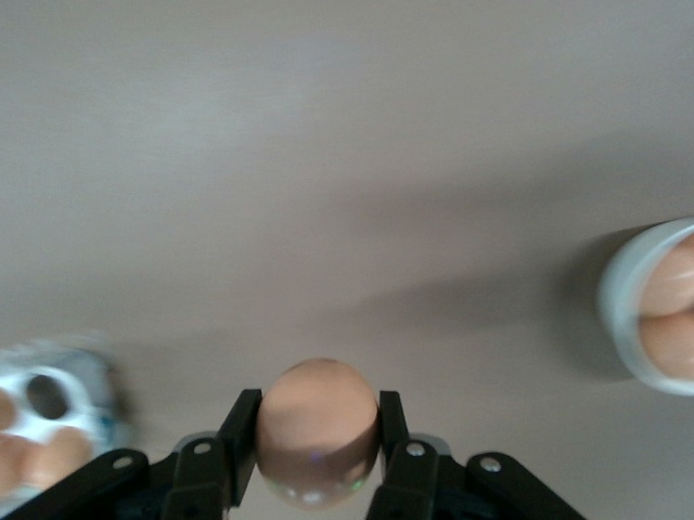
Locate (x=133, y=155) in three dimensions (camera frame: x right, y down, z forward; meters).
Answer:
(-0.152, -0.075, 0.293)

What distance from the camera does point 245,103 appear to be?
28.2cm

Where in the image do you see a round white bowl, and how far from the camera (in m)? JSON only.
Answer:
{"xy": [622, 302], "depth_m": 0.266}

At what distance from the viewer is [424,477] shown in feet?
0.341

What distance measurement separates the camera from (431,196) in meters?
0.292

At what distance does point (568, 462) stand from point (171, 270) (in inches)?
13.85

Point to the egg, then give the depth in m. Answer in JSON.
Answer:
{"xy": [319, 417], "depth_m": 0.129}

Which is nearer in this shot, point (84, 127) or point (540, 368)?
point (84, 127)

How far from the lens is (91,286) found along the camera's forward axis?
0.320 m

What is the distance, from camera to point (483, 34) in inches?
10.44

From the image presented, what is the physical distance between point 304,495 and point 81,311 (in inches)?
11.18

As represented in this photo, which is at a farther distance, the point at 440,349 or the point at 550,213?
the point at 440,349

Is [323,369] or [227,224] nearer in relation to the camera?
[323,369]

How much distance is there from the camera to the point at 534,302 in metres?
0.308

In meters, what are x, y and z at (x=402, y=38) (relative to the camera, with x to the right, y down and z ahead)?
(0.034, -0.144, 0.268)

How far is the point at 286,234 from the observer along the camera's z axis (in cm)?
30.4

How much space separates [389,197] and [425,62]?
90 mm

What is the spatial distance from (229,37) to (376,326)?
0.736 ft

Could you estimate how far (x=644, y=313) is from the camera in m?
0.266
